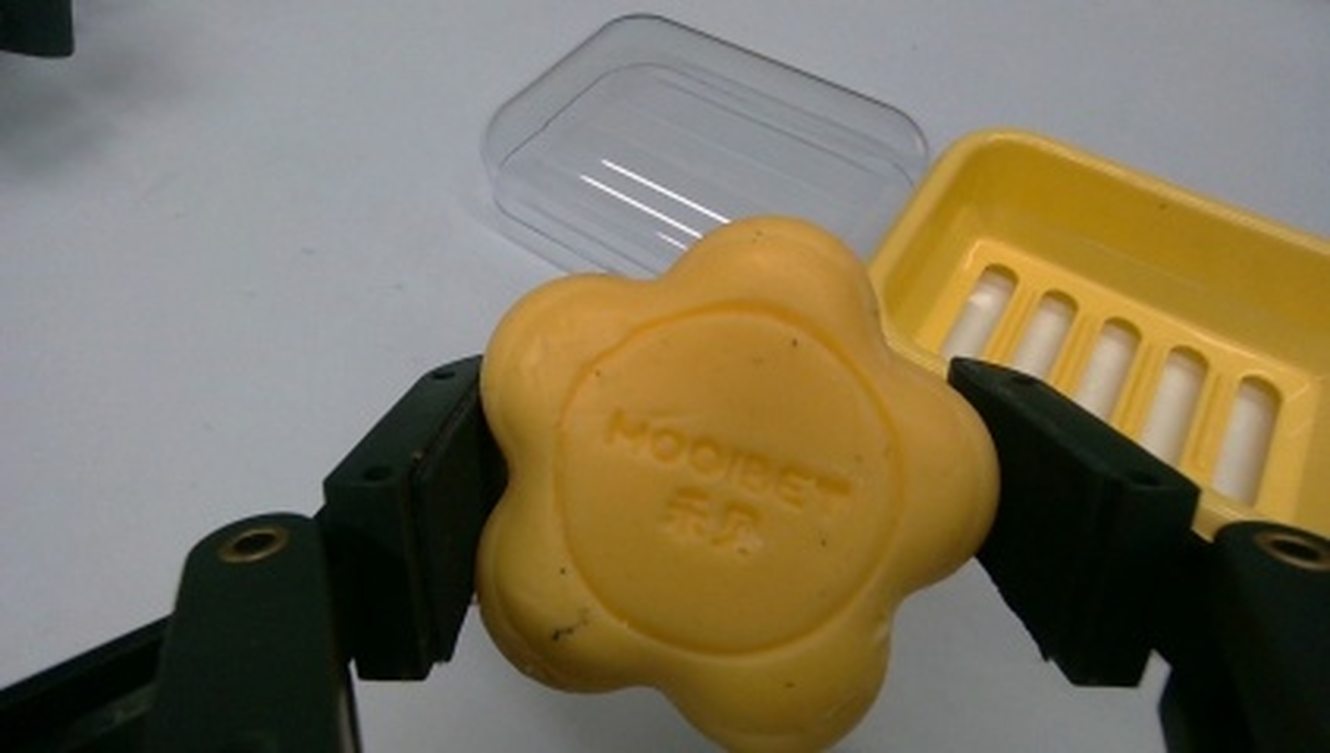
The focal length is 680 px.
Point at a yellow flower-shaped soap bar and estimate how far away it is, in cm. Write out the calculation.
Position in the image: (754, 465)
Opposite edges: (512, 477), (995, 491)
Span in the image = √((995 − 512)² + (491 − 477)²) = 483 px
Real span ≈ 5.2 cm
Depth = focal length × real span ÷ span in the image = 680 × 5.2 ÷ 483 = 7.3 cm
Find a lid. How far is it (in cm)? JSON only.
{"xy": [672, 136], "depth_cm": 24.6}
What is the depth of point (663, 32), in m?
0.278
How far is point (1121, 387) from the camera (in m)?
0.181
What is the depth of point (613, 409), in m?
0.070
